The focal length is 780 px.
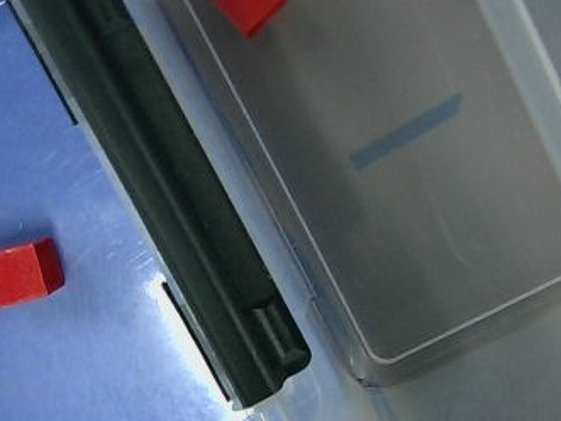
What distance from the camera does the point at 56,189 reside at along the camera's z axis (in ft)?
1.500

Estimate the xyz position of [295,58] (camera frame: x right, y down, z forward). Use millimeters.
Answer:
(9, -86, 445)

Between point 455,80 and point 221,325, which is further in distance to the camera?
point 455,80

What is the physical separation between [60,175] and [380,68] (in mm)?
195

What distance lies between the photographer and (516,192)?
452 millimetres

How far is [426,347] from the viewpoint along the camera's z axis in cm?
46.2

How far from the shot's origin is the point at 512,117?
44.8 centimetres

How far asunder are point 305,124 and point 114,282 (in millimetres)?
146

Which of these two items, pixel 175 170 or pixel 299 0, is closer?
pixel 175 170

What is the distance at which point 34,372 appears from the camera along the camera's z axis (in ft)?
1.537

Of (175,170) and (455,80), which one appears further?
(455,80)

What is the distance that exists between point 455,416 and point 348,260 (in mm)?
106

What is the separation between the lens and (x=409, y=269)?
1.502ft

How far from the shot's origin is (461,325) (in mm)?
461

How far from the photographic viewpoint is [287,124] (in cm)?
44.9

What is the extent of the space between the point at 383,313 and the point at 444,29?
0.545ft

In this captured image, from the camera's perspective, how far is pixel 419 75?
446mm

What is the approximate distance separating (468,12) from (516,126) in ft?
0.228

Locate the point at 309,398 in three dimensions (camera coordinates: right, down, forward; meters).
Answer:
(0.012, 0.079, 0.330)

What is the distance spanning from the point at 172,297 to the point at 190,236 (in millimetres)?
31

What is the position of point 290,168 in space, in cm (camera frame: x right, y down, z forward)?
(0.6, -2.4, 45.2)
